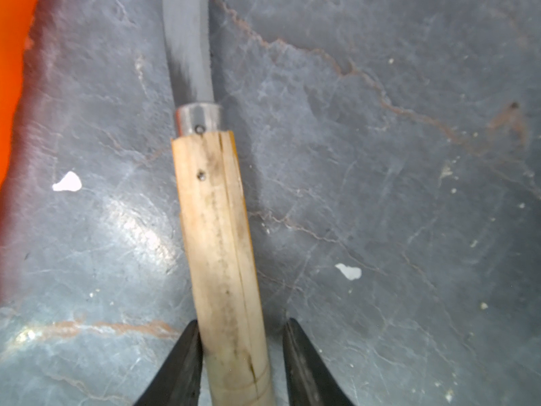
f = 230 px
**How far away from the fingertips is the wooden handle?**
1.9 centimetres

